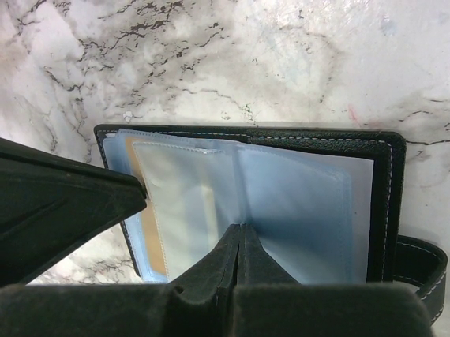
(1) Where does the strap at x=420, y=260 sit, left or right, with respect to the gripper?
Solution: My answer: right.
